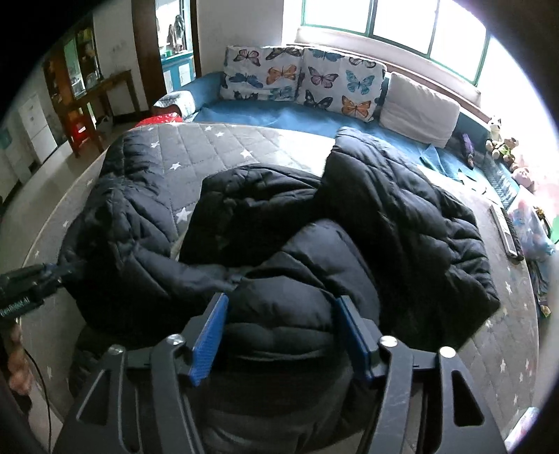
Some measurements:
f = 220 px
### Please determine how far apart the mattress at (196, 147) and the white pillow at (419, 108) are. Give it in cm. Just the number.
156.0

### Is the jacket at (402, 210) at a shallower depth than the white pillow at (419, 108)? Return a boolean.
True

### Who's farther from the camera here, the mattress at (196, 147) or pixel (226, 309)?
mattress at (196, 147)

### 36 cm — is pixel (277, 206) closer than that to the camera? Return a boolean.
True

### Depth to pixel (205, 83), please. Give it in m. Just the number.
1.152

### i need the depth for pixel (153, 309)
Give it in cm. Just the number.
12.8

